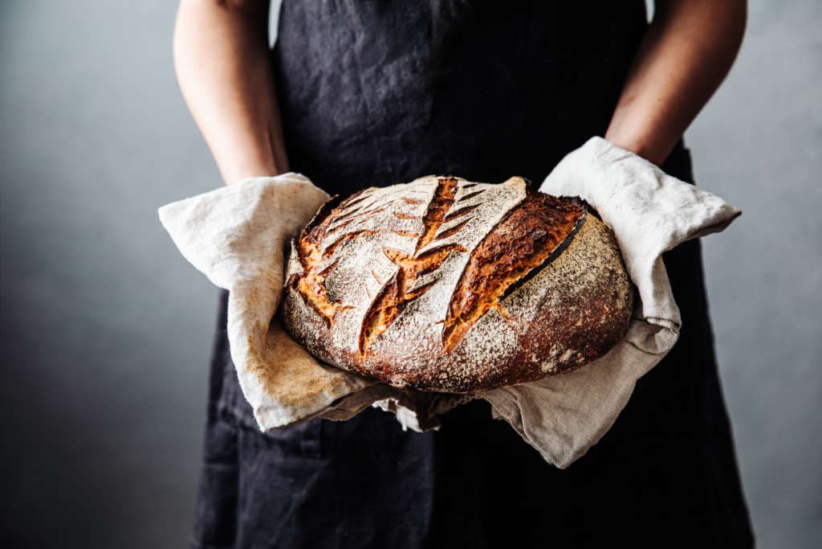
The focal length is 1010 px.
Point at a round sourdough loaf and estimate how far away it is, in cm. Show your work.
Location: (457, 284)
Edges: (286, 281), (632, 286)
Span in pixels = sqrt((632 - 286)^2 + (286 - 281)^2) = 346 px
Physical span ≈ 28.0 cm
Distance = focal length * physical span / span in pixels = 1010 * 28.0 / 346 = 81.7 cm
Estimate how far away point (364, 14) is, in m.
1.049
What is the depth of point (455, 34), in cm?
102.6
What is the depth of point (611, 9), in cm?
106.6
